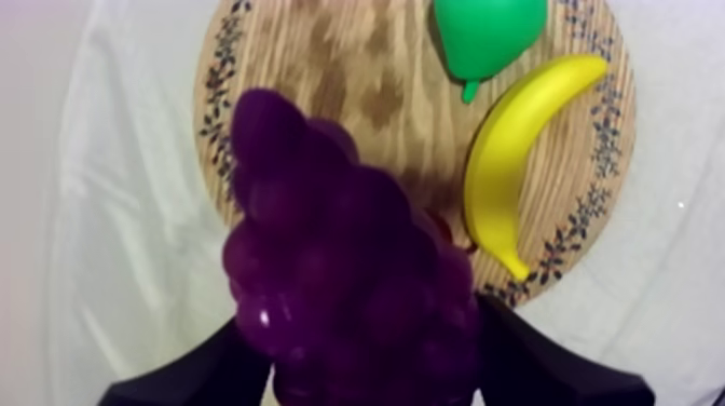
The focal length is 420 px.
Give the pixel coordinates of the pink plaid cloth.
can't see any pink plaid cloth
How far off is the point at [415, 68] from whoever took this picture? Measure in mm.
279 millimeters
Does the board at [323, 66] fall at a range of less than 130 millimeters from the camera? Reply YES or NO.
NO
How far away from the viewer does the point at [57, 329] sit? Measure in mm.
445 millimeters
